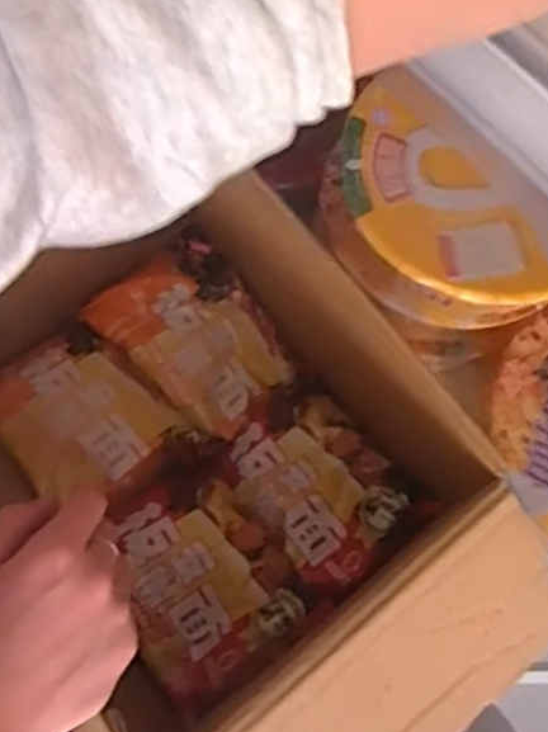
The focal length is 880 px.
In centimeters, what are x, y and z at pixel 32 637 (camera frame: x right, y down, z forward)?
(-10.9, 12.2, 39.6)

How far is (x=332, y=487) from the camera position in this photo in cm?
62.3

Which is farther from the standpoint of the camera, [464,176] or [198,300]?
[198,300]

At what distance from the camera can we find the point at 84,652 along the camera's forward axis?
1.338 ft

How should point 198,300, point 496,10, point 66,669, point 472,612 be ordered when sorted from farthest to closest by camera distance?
point 198,300
point 472,612
point 66,669
point 496,10

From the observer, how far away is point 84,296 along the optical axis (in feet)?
2.22

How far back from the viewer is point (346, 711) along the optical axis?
17.24 inches

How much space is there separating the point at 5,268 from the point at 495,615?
342mm

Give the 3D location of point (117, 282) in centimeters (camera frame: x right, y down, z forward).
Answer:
(-12.2, -6.5, 67.9)

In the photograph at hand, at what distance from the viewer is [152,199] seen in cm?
24.0

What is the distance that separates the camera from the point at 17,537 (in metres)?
0.42

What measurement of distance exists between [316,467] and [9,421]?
0.735 ft

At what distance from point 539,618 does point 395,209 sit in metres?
0.23

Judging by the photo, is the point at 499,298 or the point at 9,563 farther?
the point at 499,298

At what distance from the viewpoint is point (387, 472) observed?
61.7 cm

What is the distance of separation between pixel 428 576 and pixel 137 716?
24.0 centimetres

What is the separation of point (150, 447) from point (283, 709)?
241 mm

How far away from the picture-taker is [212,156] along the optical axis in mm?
231

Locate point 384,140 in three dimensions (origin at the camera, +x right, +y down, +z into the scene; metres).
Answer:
(0.062, -0.126, 0.496)

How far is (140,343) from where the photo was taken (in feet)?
2.19

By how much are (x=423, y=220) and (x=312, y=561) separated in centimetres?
25.2

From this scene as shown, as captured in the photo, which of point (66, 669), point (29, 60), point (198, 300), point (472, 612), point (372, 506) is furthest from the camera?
point (198, 300)

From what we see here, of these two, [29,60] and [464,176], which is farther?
[464,176]
